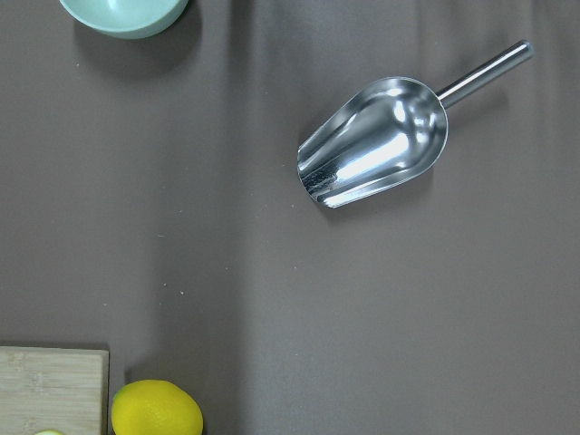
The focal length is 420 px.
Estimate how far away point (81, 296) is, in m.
0.43
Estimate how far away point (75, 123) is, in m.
0.44
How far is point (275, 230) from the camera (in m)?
0.43
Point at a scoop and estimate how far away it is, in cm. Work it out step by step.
Pixel: (385, 136)
Edges: (389, 77), (442, 149)
Apparent span = √((442 − 389)² + (149 − 77)²) = 89 px
True span ≈ 8.7 cm
Depth = focal length × true span / apparent span = 420 × 8.7 / 89 = 41.1 cm
